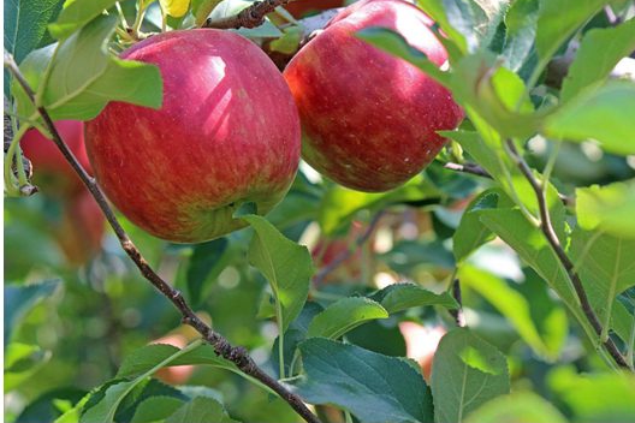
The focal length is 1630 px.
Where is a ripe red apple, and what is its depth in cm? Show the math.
Position in the image: (199, 137)
Edge pixels: (131, 219), (263, 55)
Apparent span = √((263 − 131)² + (219 − 55)²) = 211 px
Real span ≈ 8.1 cm
Depth = focal length × real span ÷ apparent span = 1630 × 8.1 ÷ 211 = 62.6 cm
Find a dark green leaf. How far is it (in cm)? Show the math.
Position in the image: (363, 383)
Edge pixels: (302, 361), (431, 407)
Apparent span = √((431 − 302)² + (407 − 361)²) = 137 px
Real span ≈ 5.1 cm
Depth = focal length × real span ÷ apparent span = 1630 × 5.1 ÷ 137 = 60.7 cm
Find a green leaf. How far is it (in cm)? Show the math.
Position in the image: (88, 76)
Edge pixels: (13, 89), (159, 72)
Apparent span = √((159 − 13)² + (89 − 72)²) = 147 px
Real span ≈ 5.0 cm
Depth = focal length × real span ÷ apparent span = 1630 × 5.0 ÷ 147 = 55.4 cm
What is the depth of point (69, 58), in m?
0.555
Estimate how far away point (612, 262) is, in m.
0.570
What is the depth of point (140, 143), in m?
0.624
